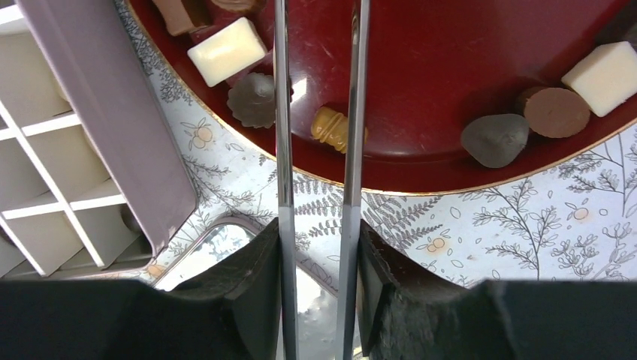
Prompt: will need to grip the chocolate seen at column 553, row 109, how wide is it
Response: 3.6 cm

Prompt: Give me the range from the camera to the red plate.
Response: 17.1 cm

